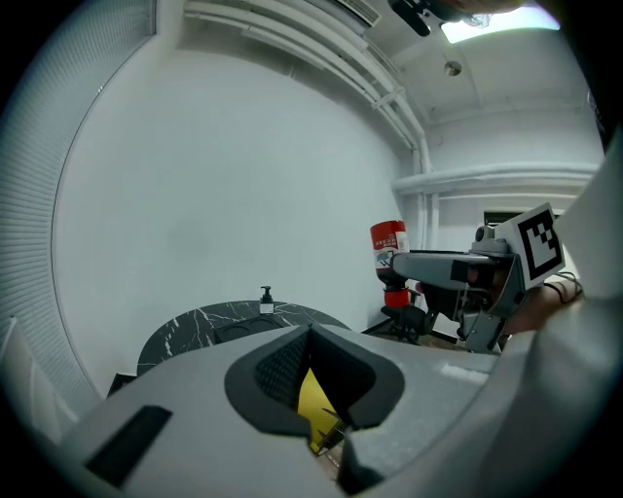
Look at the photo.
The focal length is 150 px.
From the viewpoint of this photo, the surface at (337, 240) is 1.27 m away.
The surface at (262, 228) lies at roughly 0.91 m from the camera.
From where the picture was taken, the surface at (371, 257) is about 1.57 m away.
The distance between the camera and the surface at (249, 181) comes out to 0.84 m.
The estimated depth of the surface at (396, 162) from the camera is 1.87 m.
